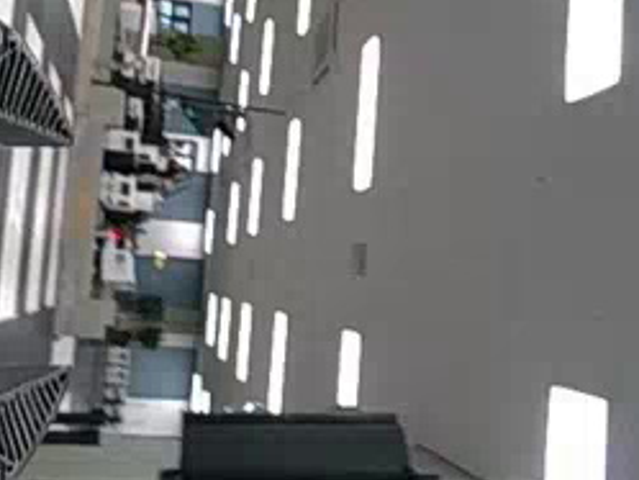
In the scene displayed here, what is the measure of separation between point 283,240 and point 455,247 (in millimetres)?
3871

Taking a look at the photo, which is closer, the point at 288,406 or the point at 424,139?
the point at 424,139

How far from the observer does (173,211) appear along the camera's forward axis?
37.447ft

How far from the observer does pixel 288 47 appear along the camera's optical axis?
741.7cm

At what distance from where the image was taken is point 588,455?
2.163 meters

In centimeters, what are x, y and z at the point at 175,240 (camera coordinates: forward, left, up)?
(1137.5, 301.7, 0.0)

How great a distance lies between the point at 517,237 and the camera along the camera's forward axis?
269.2 centimetres

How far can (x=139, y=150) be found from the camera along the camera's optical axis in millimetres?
8859

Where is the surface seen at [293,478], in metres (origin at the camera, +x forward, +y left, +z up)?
(1.576, 0.076, -0.688)

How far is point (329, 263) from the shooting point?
5182 millimetres

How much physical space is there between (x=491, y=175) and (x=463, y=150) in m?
0.325

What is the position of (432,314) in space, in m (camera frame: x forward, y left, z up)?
(3.348, -0.651, -0.440)

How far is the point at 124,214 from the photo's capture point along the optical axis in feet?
31.032

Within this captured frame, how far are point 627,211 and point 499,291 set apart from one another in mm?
780

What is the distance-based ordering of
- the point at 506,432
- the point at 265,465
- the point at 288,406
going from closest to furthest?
the point at 265,465
the point at 506,432
the point at 288,406

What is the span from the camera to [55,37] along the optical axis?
15.462 ft

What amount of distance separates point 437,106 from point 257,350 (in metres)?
5.000

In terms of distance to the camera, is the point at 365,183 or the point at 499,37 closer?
the point at 499,37

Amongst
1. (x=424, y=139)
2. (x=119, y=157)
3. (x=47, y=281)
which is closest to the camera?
(x=424, y=139)

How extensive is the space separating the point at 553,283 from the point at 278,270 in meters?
4.800

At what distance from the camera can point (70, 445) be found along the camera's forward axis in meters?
2.177

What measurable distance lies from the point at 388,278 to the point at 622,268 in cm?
191.8

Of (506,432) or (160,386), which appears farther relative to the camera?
(160,386)
